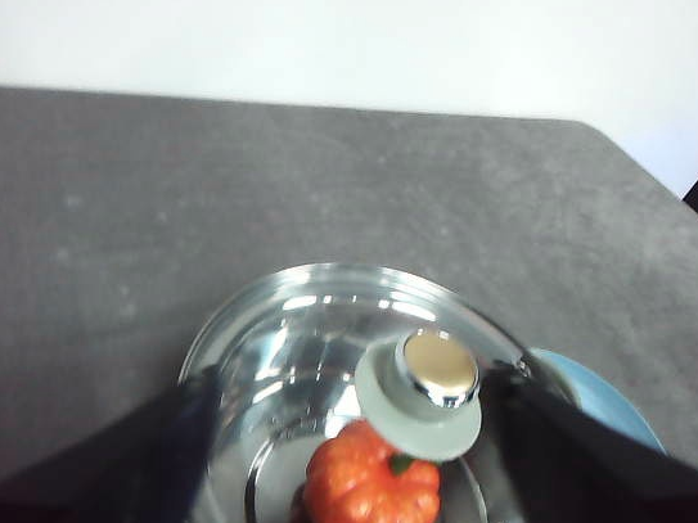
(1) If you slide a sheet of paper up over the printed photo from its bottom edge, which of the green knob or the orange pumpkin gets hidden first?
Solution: The orange pumpkin.
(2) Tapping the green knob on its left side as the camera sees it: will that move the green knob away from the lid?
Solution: Yes.
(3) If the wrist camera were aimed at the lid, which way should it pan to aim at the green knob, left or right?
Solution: Right.
